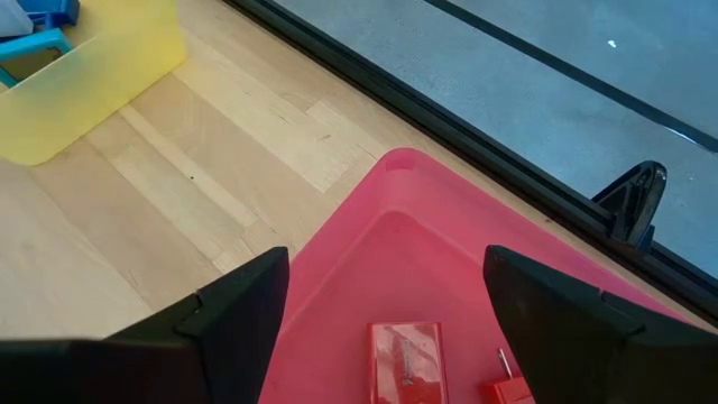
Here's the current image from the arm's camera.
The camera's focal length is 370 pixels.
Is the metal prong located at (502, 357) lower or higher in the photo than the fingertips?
lower
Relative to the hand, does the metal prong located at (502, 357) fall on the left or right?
right
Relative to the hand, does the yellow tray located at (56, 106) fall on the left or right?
left
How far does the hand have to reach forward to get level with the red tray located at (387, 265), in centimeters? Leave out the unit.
13.6
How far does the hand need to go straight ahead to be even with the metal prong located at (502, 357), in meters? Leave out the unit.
0.091
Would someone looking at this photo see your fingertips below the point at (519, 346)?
no
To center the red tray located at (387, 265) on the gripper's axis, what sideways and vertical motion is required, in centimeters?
1.1 right, 8.0 down
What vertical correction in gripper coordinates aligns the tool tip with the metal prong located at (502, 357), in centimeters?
12.3 down
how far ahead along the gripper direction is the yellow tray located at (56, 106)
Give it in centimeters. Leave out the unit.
18.1
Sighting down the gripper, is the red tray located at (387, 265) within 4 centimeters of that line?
no
